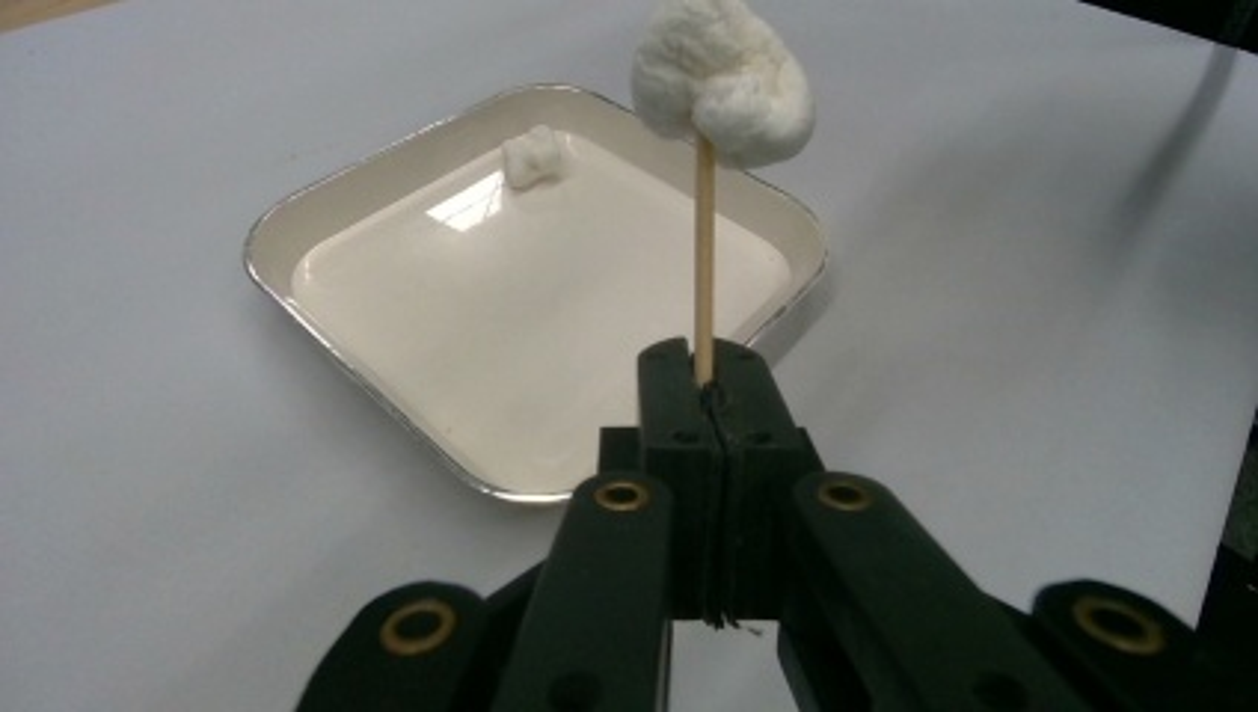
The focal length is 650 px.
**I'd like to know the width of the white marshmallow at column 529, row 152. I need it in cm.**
About 2.1 cm, judging by the image.

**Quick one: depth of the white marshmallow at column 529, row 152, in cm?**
It's 24.3 cm away.

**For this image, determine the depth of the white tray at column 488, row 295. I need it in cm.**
21.6 cm from the camera.

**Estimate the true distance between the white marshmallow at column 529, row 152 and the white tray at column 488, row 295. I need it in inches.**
It's about 2.5 in.

